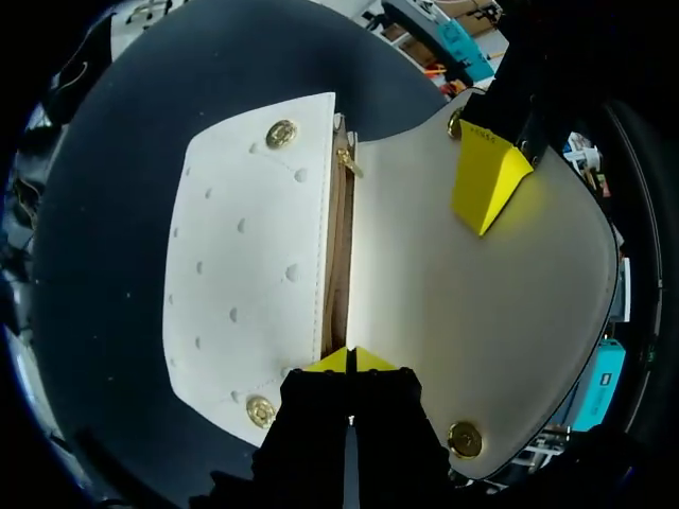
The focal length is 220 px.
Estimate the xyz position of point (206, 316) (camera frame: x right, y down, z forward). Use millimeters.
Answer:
(-95, 35, 123)

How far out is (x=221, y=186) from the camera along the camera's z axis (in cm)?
12.6

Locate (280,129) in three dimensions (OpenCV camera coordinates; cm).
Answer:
(-4.2, -8.0, 11.2)

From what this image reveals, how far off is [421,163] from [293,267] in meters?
0.09

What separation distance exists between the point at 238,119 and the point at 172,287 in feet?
0.45

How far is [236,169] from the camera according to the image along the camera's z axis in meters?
0.12

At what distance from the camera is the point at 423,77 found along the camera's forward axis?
0.43m

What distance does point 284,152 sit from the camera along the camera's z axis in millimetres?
113

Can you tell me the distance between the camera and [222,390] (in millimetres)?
115

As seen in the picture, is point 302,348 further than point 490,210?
Yes

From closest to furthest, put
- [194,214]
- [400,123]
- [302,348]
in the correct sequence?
[302,348], [194,214], [400,123]

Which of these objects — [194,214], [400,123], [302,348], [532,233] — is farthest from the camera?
[400,123]

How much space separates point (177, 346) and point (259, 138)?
0.17 metres

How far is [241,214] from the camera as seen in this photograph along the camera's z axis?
11.9 cm

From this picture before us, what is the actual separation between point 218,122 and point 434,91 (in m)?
0.57

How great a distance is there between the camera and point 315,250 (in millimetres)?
104

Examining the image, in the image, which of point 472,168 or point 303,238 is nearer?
point 472,168

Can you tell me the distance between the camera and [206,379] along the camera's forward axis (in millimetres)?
120

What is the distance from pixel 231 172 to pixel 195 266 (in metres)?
0.07

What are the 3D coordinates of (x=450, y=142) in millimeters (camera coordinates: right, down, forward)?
(50, -61, 93)

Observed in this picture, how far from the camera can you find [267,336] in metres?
0.11

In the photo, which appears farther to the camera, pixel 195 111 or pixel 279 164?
pixel 195 111

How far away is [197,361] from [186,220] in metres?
0.11
